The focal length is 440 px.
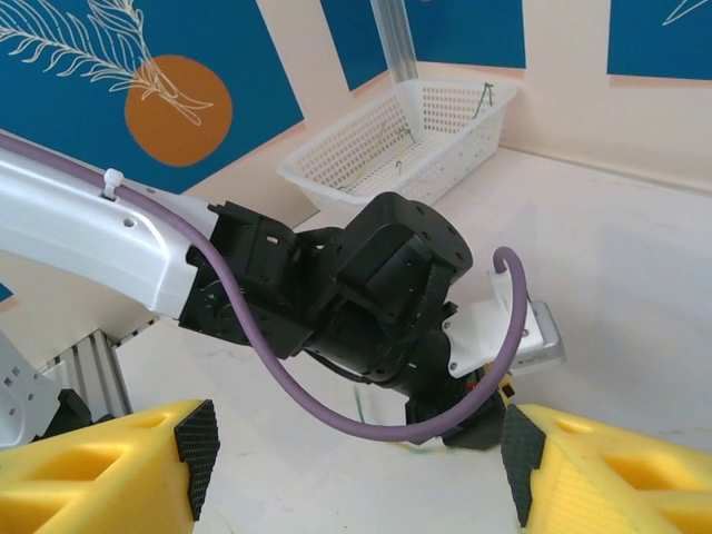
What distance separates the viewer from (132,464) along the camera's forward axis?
0.065 m

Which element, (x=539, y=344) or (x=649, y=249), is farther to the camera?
(x=649, y=249)

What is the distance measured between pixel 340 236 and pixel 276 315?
63 mm

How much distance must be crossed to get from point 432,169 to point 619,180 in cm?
25.6

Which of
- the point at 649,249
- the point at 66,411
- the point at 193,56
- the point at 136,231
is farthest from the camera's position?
the point at 193,56

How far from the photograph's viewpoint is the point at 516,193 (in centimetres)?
64.8

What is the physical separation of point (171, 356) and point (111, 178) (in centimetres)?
43.5

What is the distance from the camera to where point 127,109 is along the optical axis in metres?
0.622

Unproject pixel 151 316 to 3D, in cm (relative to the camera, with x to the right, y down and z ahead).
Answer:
(-35.5, 8.7, 76.5)

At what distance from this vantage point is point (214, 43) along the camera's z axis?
0.654 meters

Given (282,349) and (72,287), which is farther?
(72,287)

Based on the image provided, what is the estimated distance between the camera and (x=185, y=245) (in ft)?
0.791

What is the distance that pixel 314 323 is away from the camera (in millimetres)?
269

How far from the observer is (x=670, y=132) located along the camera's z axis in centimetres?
54.7

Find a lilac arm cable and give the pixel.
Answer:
(315, 408)

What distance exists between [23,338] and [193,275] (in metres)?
0.602

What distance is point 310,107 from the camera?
2.585ft

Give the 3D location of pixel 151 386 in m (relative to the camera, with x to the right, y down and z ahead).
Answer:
(-0.271, 0.160, 0.583)
